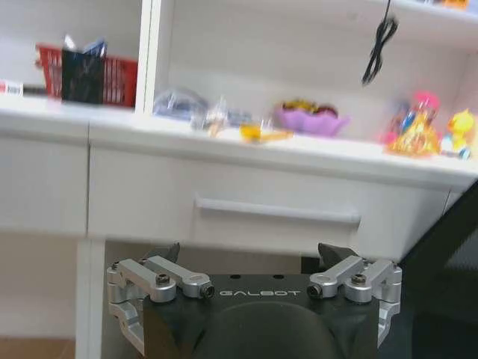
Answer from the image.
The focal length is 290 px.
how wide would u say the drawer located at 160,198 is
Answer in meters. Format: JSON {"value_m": 0.116}
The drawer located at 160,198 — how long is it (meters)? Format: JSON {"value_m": 0.472}
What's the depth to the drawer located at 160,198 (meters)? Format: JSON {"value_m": 0.377}
